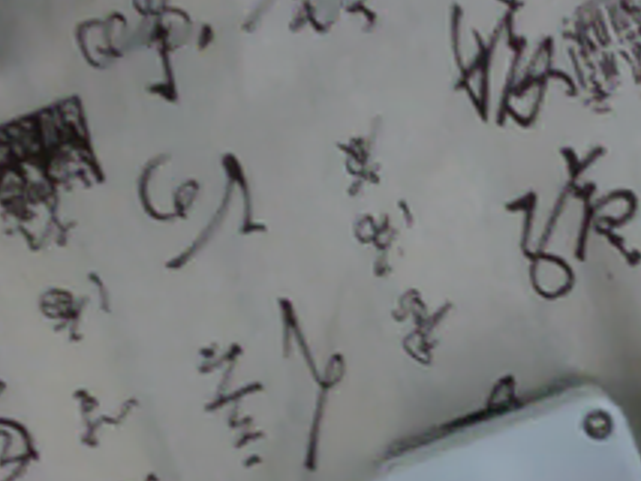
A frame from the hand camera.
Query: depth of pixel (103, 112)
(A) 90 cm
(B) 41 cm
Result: B
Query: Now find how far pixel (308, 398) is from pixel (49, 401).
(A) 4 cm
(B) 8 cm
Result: B
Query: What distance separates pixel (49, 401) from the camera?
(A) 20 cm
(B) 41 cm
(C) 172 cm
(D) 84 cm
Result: B
